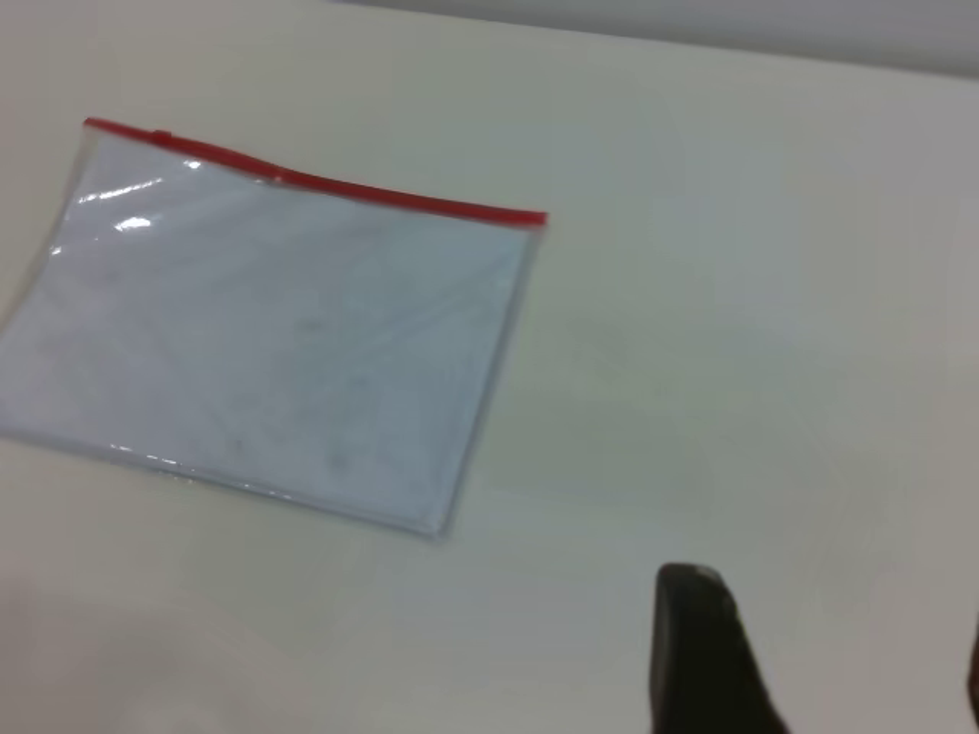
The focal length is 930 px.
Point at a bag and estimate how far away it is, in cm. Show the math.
Location: (277, 338)
Edges: (33, 267), (495, 377)
Span in pixels = √((495 − 33)² + (377 − 267)²) = 475 px
Actual span ≈ 31.4 cm
Distance = focal length × actual span / span in pixels = 930 × 31.4 / 475 = 61.5 cm
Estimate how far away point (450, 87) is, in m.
0.68
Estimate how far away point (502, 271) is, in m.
0.60
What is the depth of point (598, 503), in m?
0.51
